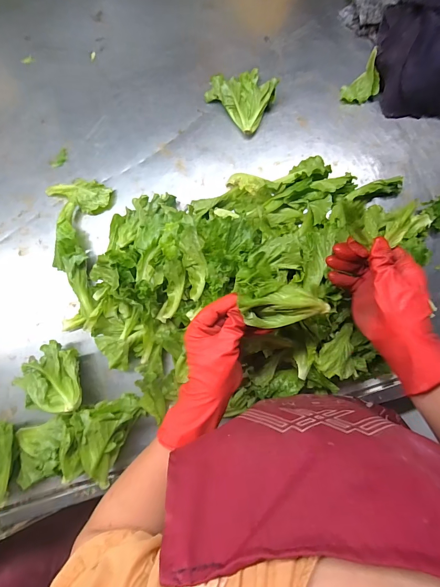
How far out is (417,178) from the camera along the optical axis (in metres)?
0.49

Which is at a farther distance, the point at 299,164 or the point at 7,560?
the point at 7,560

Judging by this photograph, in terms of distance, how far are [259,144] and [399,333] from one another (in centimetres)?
37.3

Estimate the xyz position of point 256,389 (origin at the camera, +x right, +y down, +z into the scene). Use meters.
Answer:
(0.050, 0.133, 0.430)

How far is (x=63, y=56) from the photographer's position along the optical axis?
57.9 centimetres

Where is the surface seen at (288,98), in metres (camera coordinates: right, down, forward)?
(0.114, -0.323, 0.517)

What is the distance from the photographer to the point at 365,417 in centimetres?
29.5

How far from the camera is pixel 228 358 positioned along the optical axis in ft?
1.07

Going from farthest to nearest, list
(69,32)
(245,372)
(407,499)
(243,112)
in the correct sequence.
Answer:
(69,32)
(243,112)
(245,372)
(407,499)

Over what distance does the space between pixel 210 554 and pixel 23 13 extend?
88.0 centimetres

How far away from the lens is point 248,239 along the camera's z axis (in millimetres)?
412

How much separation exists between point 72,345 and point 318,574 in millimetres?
468

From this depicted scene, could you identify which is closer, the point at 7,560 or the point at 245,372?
the point at 245,372

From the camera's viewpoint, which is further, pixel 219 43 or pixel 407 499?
pixel 219 43

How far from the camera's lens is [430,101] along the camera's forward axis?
0.47 meters

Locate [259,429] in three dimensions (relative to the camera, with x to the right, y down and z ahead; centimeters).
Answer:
(3.6, 12.2, 28.0)

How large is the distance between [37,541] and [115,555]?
65.4 cm

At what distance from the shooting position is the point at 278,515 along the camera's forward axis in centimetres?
20.3

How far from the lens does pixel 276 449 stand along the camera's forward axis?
252 millimetres

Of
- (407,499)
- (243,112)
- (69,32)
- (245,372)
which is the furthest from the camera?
(69,32)

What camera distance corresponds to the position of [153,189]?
1.727ft

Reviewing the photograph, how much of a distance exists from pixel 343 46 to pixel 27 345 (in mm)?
727

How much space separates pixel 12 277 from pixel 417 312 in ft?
1.94
